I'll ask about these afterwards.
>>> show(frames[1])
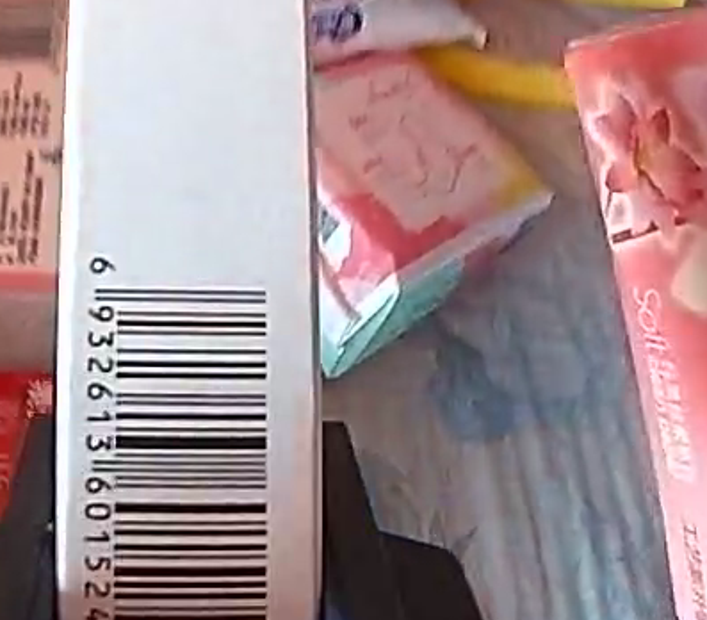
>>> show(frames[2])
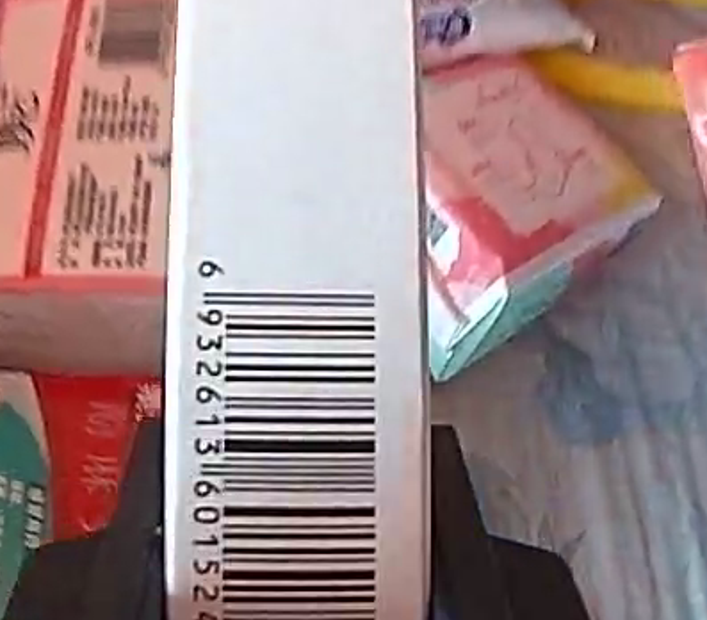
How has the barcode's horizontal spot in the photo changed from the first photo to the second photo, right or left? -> right
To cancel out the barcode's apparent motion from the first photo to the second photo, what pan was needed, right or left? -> right
